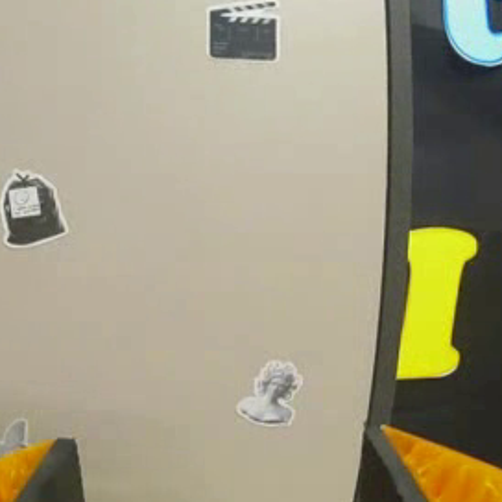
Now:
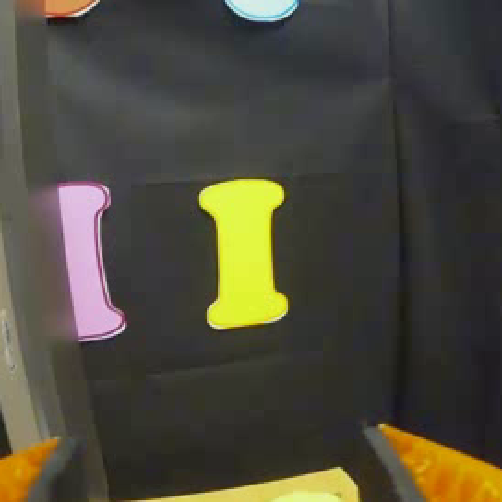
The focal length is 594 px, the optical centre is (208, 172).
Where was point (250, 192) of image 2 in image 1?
[448, 243]
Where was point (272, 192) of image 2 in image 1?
[467, 245]
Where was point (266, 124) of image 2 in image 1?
[467, 173]
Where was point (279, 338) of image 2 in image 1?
[446, 392]
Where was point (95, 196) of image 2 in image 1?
hidden
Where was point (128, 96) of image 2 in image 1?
hidden
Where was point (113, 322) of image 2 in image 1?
hidden
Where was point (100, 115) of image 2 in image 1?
hidden
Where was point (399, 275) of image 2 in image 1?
out of view
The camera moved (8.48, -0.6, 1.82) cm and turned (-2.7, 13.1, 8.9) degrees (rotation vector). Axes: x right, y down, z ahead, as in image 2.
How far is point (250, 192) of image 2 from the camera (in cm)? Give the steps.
In image 1: (448, 243)
Lens distortion: too large to triangulate
Depth ≈ 74.8 cm
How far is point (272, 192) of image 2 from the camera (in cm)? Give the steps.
In image 1: (467, 245)
Lens distortion: too large to triangulate
Depth ≈ 75.4 cm
